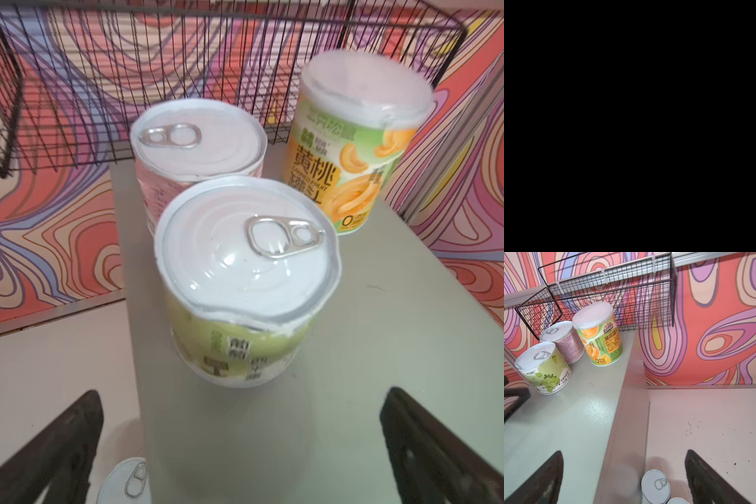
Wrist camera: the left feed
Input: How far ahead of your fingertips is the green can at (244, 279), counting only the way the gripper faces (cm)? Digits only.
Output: 2.7
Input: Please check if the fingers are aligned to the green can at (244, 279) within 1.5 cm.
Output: no
